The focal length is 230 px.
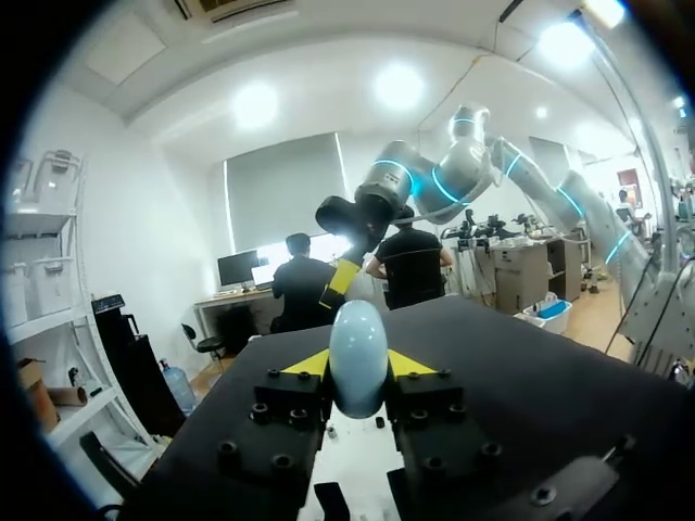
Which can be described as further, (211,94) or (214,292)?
(214,292)

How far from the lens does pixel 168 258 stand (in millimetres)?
1644

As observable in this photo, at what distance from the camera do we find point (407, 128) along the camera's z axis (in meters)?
2.690

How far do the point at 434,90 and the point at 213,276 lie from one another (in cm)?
332.1

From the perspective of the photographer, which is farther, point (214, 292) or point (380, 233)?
point (214, 292)

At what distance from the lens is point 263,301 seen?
245.7 centimetres

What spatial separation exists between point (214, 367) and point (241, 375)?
2.089 metres

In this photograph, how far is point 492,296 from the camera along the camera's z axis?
74.32 inches

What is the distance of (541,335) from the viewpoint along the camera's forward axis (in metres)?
0.311

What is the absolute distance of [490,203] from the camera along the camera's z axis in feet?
8.855

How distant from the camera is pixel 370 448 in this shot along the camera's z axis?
18.9cm

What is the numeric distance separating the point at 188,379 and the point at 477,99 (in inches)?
171.03

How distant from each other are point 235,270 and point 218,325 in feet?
2.284

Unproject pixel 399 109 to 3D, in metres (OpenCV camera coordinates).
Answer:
(0.478, -1.820, 2.175)

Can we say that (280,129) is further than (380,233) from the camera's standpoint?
Yes

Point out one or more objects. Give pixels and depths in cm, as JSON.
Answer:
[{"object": "closed case", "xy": [358, 356], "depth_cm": 8.4}]

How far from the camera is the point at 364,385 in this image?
0.084m

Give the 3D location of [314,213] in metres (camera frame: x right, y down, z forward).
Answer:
(-0.510, -0.614, 2.603)
